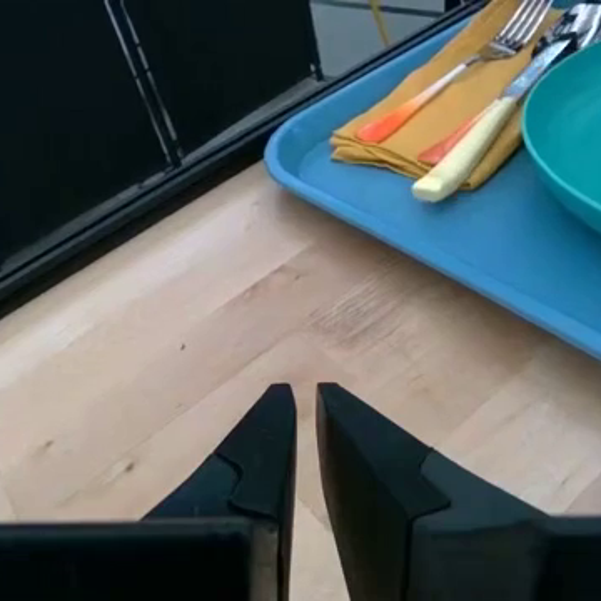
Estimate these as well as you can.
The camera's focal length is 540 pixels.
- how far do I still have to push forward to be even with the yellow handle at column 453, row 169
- 0.228 m
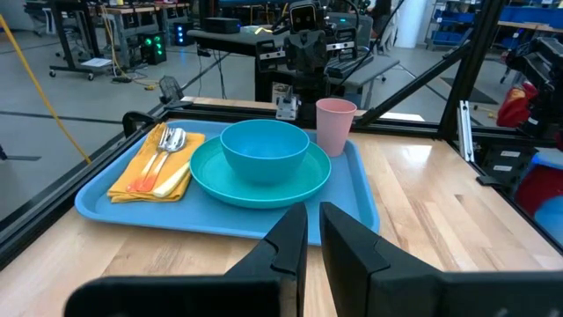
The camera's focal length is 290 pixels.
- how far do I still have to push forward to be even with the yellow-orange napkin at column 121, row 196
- 0.292 m
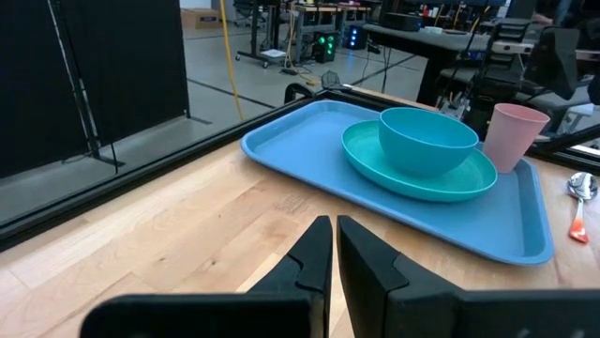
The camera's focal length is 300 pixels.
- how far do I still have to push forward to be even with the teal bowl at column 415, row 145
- 0.309 m
